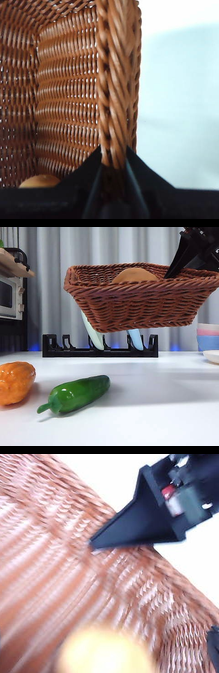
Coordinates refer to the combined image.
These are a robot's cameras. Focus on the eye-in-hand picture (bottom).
[INFO] fingertips → the basket @ (5, 548): 0.208m
